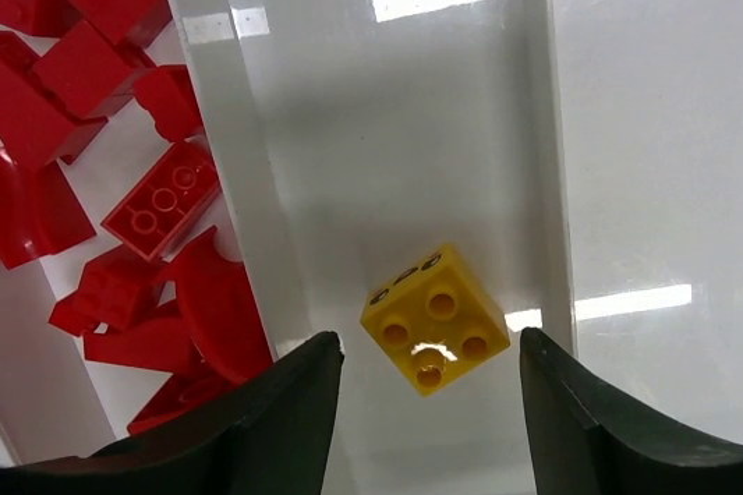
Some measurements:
Input: How far in the gripper's pointing direction does the yellow brick lie beyond the fingertips? Roughly is fine.
Output: 6 millimeters
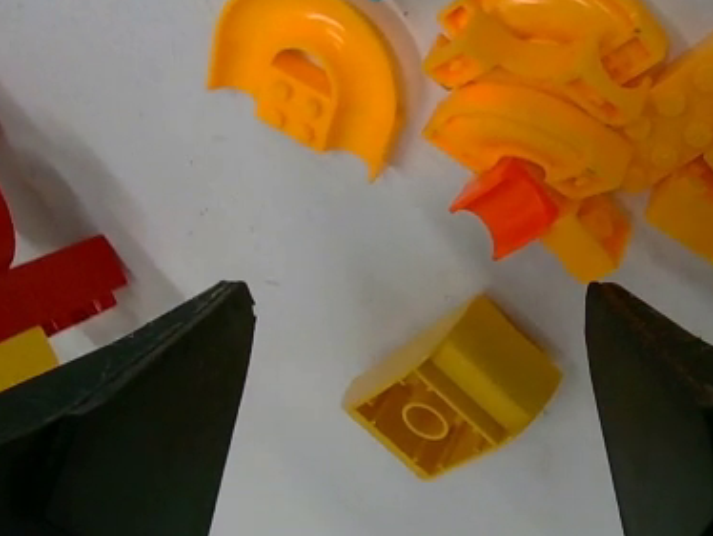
Input: How far in the gripper's pointing direction does the yellow block at (x=23, y=355) lie beyond the fingertips? Roughly is fine.
Output: 24 millimeters
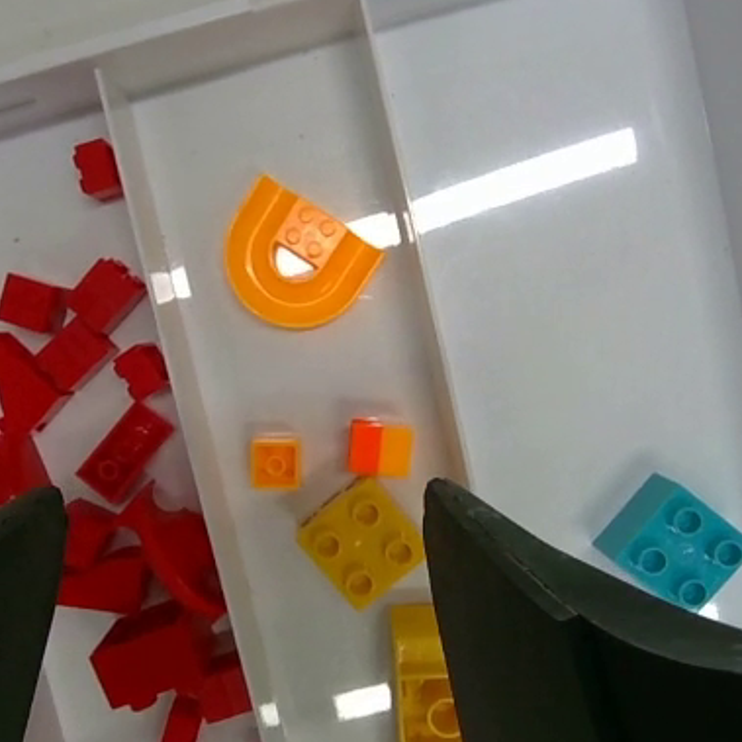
Input: How far in the gripper's pointing direction does the white tray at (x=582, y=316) lie beyond the fingertips? Roughly is fine.
Output: 100 millimeters
